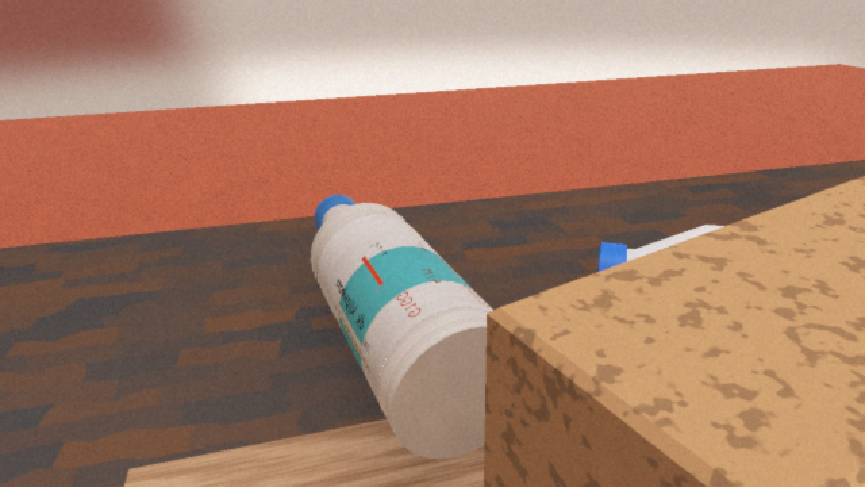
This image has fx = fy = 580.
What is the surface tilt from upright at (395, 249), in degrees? approx. 89 degrees
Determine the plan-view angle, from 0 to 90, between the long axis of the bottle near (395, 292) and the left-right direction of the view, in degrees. approx. 67 degrees
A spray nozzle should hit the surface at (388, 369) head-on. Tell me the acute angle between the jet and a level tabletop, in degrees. approx. 26 degrees
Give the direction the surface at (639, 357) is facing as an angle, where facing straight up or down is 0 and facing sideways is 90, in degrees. approx. 0 degrees
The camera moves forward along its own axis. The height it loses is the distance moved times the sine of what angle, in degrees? approx. 26 degrees
